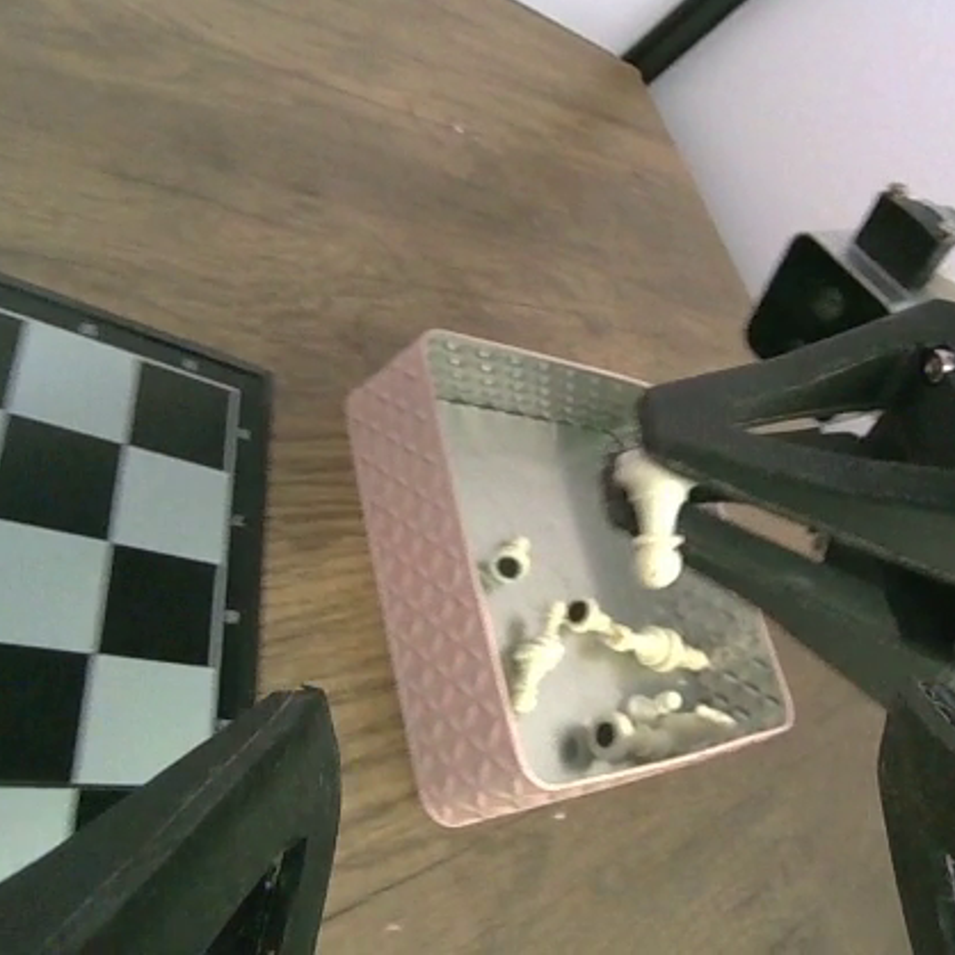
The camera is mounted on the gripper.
To center the gripper on the board at 65,458, go left or right?
Left
Ignoring left-right and up-down, how far ahead of the fingers along the gripper's axis is the board at 65,458 (centimeters)?
14.7 cm
